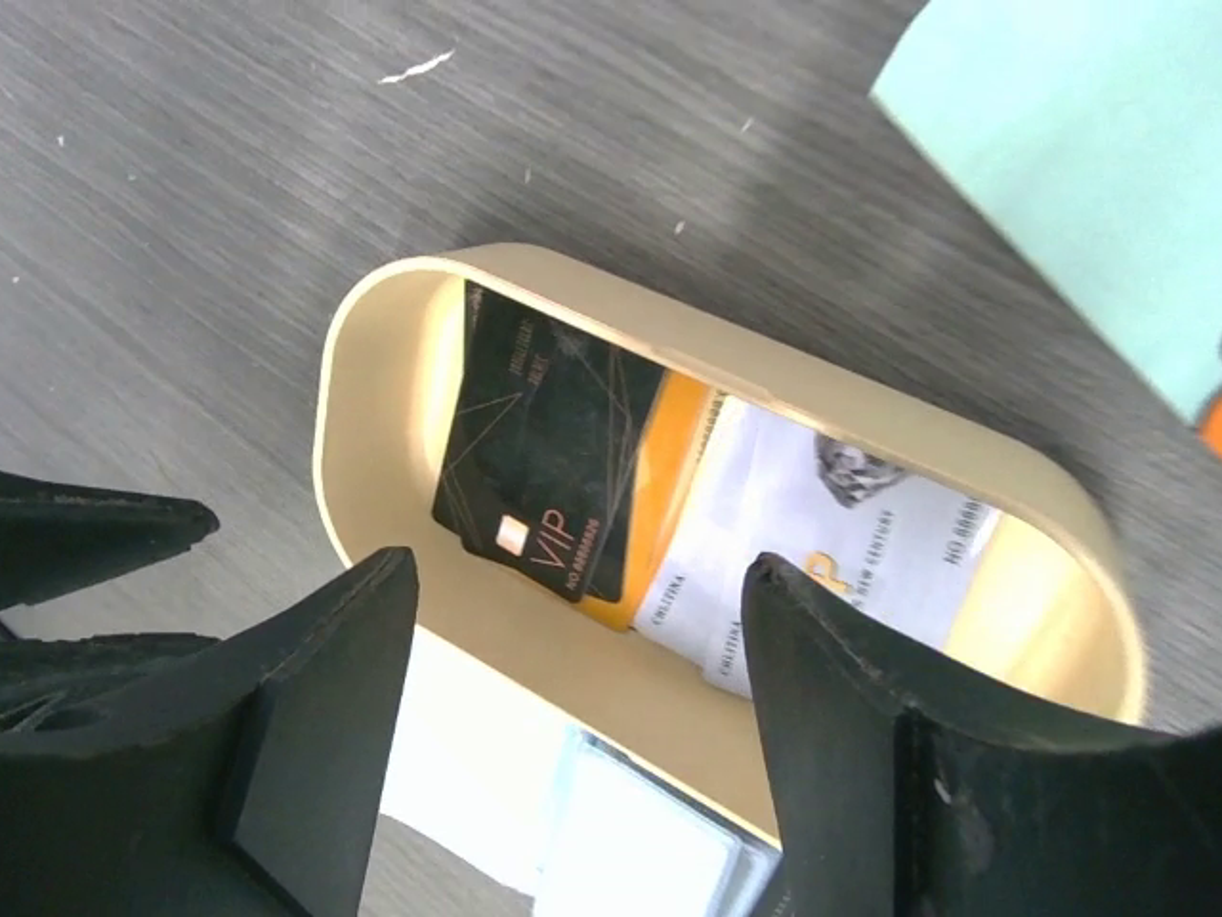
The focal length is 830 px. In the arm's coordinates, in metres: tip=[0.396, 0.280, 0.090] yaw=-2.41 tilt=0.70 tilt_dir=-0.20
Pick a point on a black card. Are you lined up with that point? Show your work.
Black card: pixel (556, 390)
Where the gripper would land, going straight down: (693, 466)
Gap right in the picture ≈ -0.038 m
Gap up in the picture ≈ 0.015 m
Picture right, in the arm's axes = (cos(yaw), sin(yaw)) = (cos(-2.41), sin(-2.41)) = (-0.744, -0.668)
Picture up, in the arm's axes = (-sin(yaw), cos(yaw)) = (0.668, -0.744)
Move = gap right × picture right + gap up × picture up = -0.038 × (-0.744, -0.668) + 0.015 × (0.668, -0.744) = (0.038, 0.014) m
Goal = tip + move = (0.396, 0.280) + (0.038, 0.014) = (0.434, 0.294) m
Length of the move = √(0.038² + 0.014²) = 0.040 m
Lined up (within 0.02 m)? 0.040 ≥ 0.02, so no
